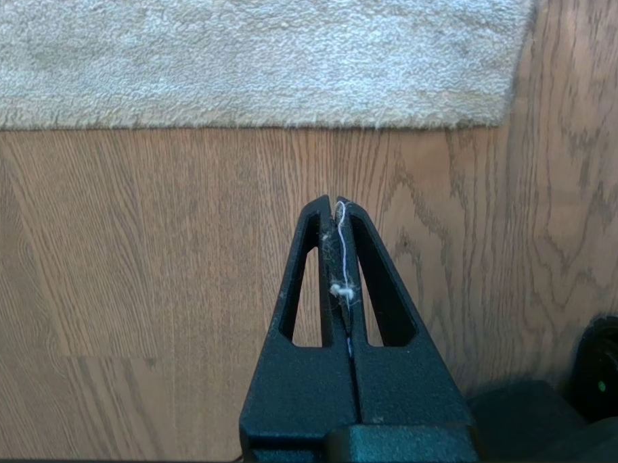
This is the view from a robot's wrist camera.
point (122,378) depth (from camera) ... 56 cm
point (67,191) range from camera ... 45 cm
closer to camera (point (216,205) vs point (38,437)) ... point (216,205)
estimated depth of point (546,215) ... 46 cm
